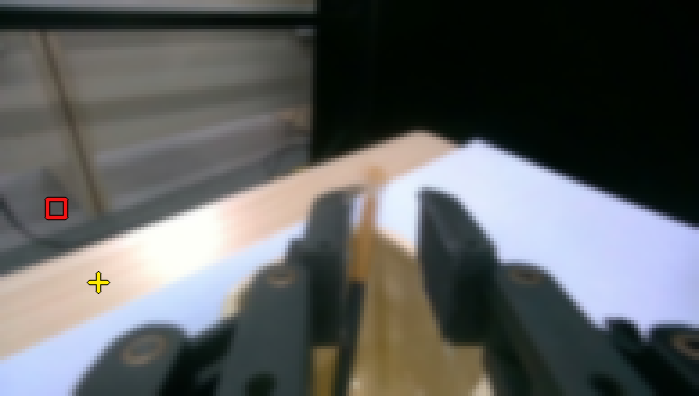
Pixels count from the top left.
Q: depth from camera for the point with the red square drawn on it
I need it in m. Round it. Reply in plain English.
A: From the lens, the point with the red square drawn on it is about 1.2m away.
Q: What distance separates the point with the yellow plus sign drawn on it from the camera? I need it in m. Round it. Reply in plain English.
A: The range from the camera to the point with the yellow plus sign drawn on it is 0.3m.
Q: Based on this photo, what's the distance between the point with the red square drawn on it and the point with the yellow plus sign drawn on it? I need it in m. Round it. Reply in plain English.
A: A string stretched from the point with the red square drawn on it to the point with the yellow plus sign drawn on it would measure 1.3m.
